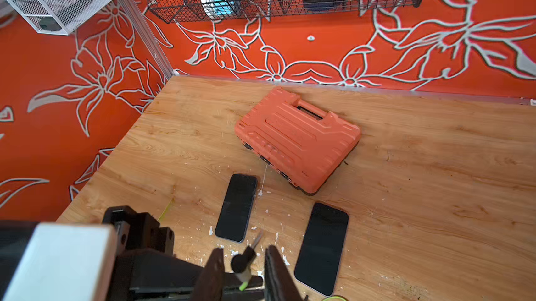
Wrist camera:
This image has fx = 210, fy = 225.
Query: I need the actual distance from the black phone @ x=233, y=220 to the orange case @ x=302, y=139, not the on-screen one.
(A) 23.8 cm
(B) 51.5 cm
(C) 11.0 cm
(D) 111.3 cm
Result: A
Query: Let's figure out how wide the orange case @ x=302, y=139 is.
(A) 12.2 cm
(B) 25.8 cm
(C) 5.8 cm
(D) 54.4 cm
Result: B
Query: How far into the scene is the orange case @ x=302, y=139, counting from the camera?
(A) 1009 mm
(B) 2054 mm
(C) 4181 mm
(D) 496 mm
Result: D
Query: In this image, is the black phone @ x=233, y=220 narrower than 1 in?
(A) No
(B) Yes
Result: A
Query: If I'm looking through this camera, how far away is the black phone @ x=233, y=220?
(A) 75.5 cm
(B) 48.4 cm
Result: B
